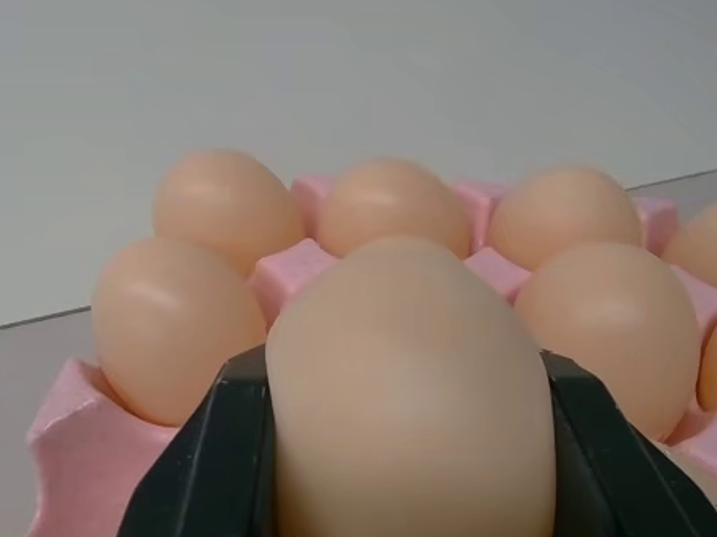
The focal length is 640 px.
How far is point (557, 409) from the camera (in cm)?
7.5
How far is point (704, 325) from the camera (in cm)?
13.9
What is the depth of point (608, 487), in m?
0.06
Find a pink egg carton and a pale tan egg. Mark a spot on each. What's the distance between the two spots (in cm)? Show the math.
Pink egg carton: pixel (74, 471), depth ~ 12.4 cm
Pale tan egg: pixel (174, 314), depth ~ 13.0 cm
Offset across the image ~ 3.6 cm
Depth offset = 13.0 - 12.4 = 0.6 cm
Distance = sqrt(offset across the image**2 + depth offset**2) = sqrt(3.6**2 + 0.6**2) = 3.6 cm
